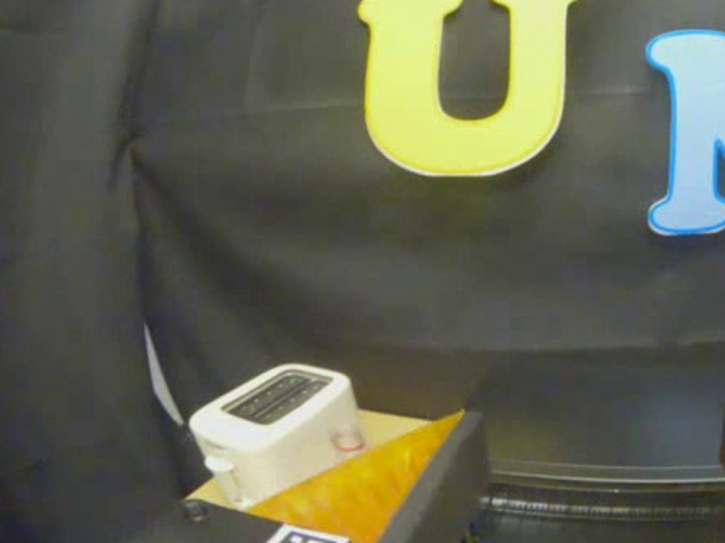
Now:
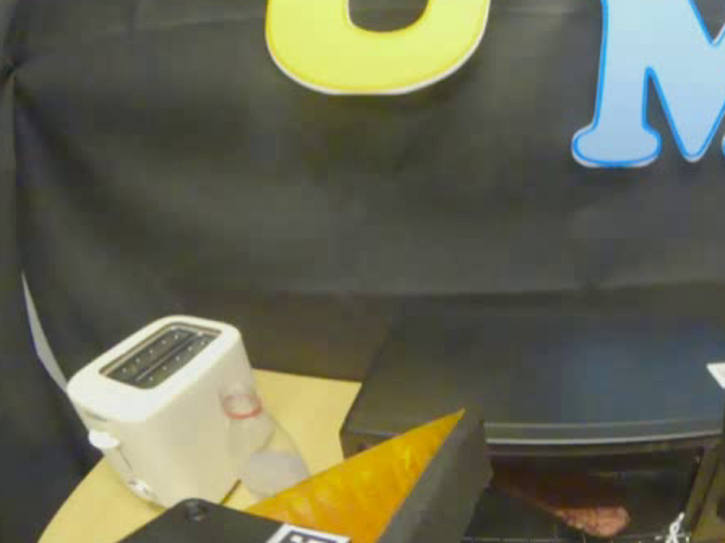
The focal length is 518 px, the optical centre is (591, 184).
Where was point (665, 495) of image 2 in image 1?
[707, 528]
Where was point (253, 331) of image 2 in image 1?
[362, 379]
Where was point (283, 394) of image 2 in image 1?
[382, 432]
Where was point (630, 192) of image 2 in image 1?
[706, 255]
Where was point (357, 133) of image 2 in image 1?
[455, 208]
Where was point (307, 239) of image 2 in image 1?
[413, 299]
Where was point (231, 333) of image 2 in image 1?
[341, 380]
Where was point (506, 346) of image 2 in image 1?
[582, 399]
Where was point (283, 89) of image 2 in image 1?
[386, 170]
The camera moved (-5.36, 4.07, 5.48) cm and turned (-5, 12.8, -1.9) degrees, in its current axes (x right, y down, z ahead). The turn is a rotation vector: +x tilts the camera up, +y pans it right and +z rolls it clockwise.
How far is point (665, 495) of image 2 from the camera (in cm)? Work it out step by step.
Match in image 1: (707, 528)
Lens distortion: too large to triangulate
Estimated depth ≈ 40.7 cm
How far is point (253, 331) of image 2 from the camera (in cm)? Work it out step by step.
Match in image 1: (362, 379)
Lens distortion: too large to triangulate
Estimated depth ≈ 61.8 cm
